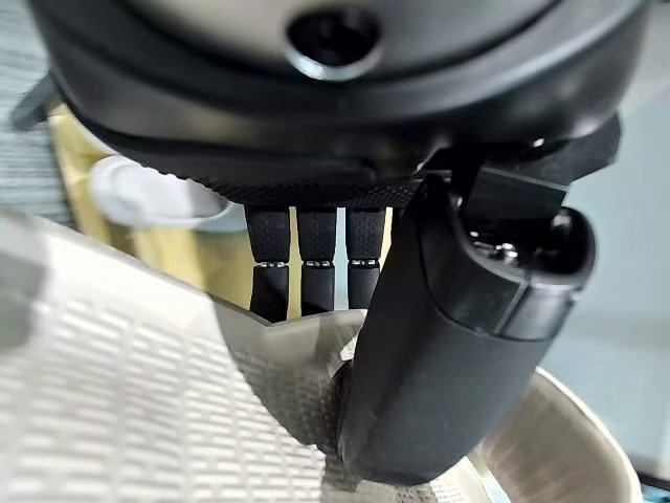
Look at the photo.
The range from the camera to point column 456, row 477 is 10.4 centimetres.
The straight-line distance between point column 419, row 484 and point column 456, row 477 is 2.5 centimetres.
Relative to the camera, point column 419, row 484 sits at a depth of 8.8 centimetres.
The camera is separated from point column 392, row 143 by 5.5 centimetres.
